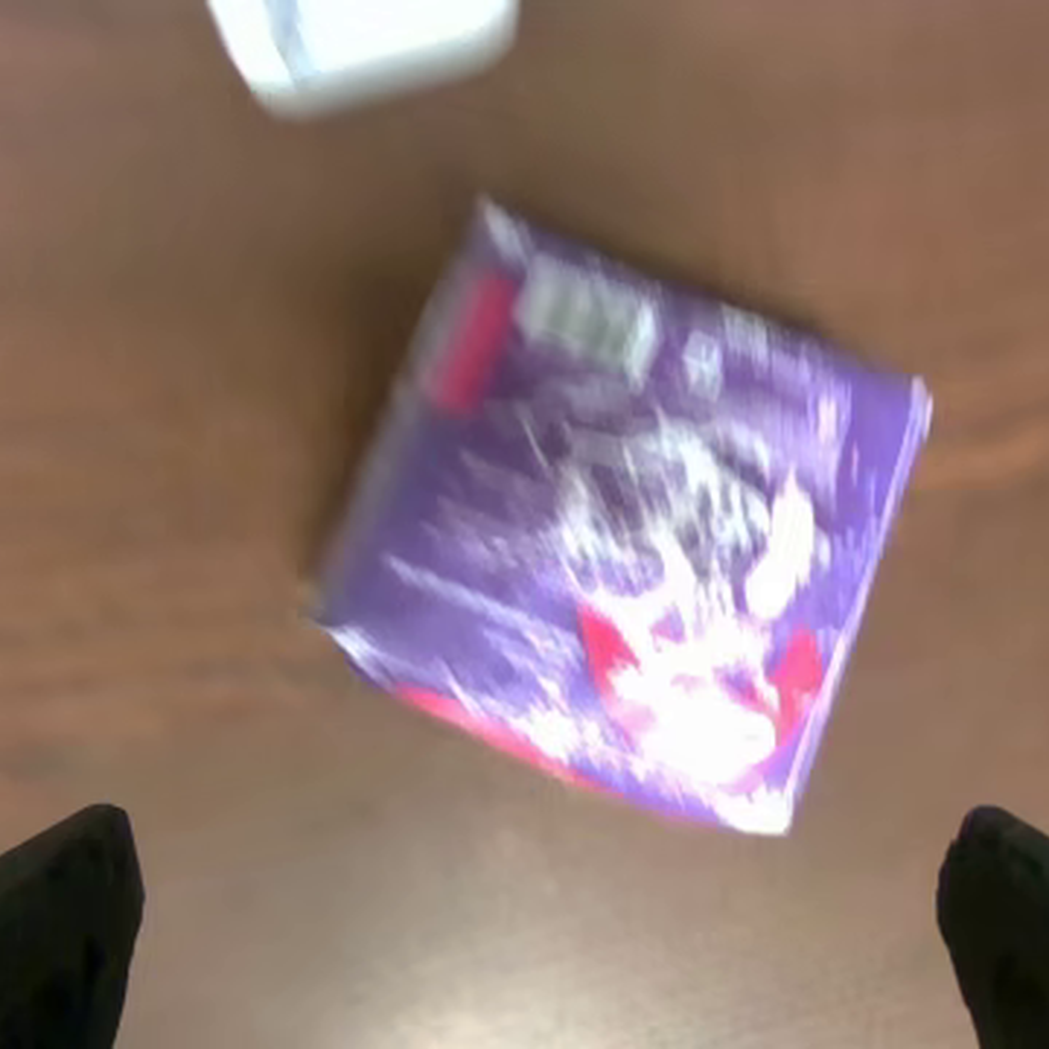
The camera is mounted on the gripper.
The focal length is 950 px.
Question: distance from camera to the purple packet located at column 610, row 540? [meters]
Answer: 0.221 metres

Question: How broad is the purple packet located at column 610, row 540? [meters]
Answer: 0.126 metres

